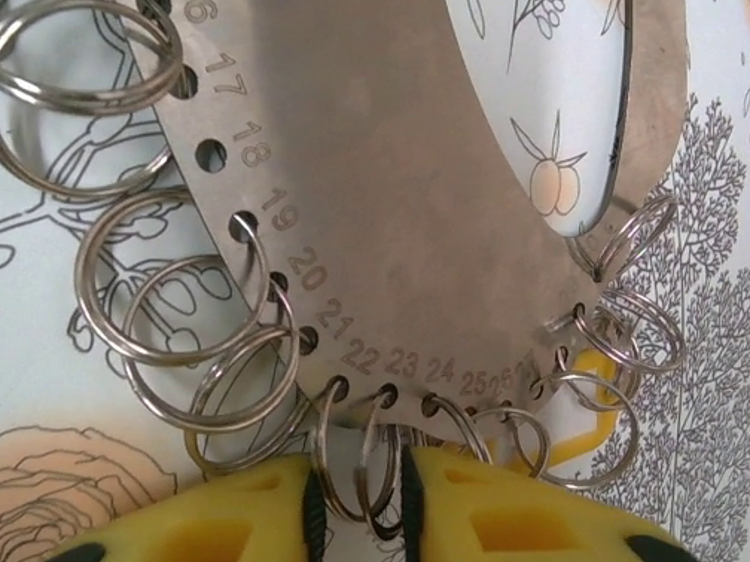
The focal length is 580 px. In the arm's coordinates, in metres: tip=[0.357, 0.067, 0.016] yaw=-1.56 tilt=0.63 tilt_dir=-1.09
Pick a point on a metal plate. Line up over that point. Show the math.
Metal plate: at (418, 259)
Where the gripper would land: (357, 472)
Error right in the picture ≈ 0.012 m
Error up in the picture ≈ 0.034 m
Picture right, in the arm's axes = (cos(yaw), sin(yaw)) = (cos(-1.56), sin(-1.56)) = (0.011, -1.000)
Picture up, in the arm's axes = (-sin(yaw), cos(yaw)) = (1.000, 0.011)
Move = error right · picture right + error up · picture up = 0.012 · (0.011, -1.000) + 0.034 · (1.000, 0.011) = (0.034, -0.012) m
Target = tip + move = (0.357, 0.067) + (0.034, -0.012) = (0.391, 0.055) m
Distance to move = √(0.034² + (-0.012)²) = 0.036 m
Lined up to begin with (within 0.02 m)? 0.036 ≥ 0.02, so no
